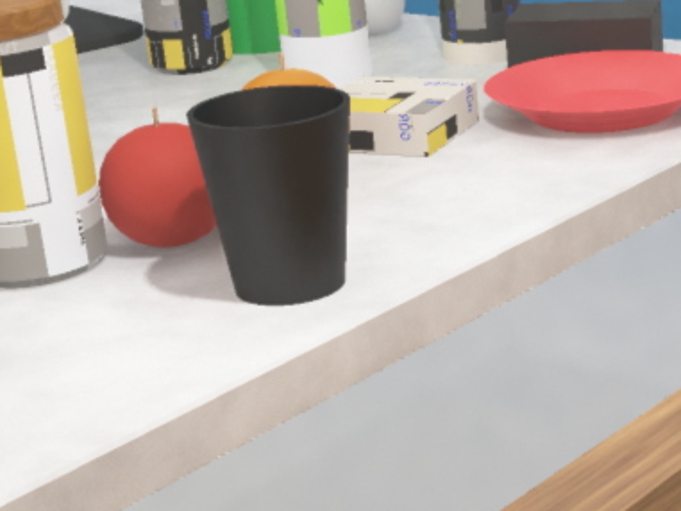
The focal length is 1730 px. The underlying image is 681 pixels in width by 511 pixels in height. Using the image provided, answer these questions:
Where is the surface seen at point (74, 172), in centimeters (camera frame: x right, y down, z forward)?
(-13.0, -4.1, 86.2)

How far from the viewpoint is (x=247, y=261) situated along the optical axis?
805mm

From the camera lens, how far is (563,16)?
44.69 inches

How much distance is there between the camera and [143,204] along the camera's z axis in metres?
0.87

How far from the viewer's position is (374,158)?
1.02 meters

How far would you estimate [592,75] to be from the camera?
111.1 centimetres

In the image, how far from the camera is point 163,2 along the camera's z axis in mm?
1246

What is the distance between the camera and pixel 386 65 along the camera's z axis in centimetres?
123.7

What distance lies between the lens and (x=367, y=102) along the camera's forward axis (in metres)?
1.04

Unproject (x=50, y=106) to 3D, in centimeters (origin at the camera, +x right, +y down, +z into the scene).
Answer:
(-13.8, -7.1, 84.5)

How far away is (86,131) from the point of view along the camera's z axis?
2.862 feet
